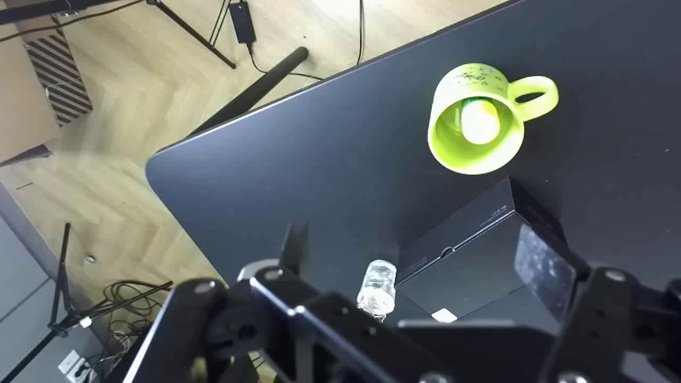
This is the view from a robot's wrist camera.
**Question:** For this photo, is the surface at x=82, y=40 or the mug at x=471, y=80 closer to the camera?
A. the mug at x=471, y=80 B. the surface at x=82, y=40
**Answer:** A.

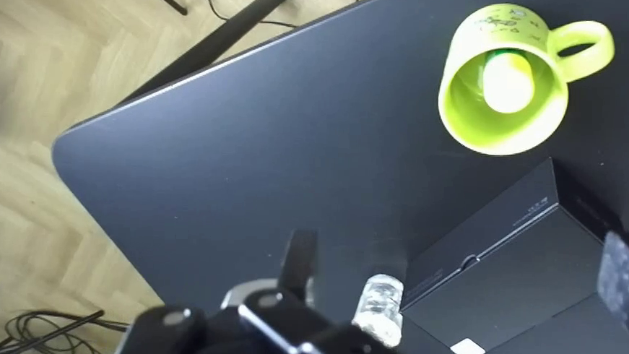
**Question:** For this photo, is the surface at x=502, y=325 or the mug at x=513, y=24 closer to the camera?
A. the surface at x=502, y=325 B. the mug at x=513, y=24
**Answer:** B.

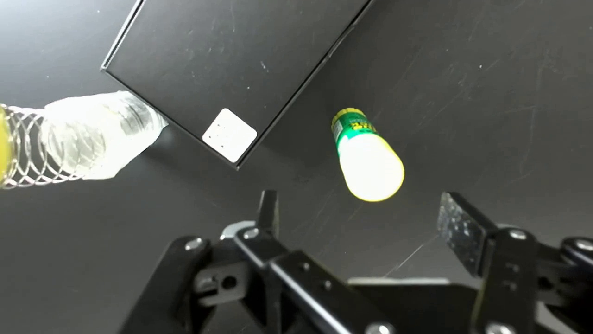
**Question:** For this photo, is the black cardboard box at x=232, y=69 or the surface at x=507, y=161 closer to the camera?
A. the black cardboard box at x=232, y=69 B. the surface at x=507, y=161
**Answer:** A.

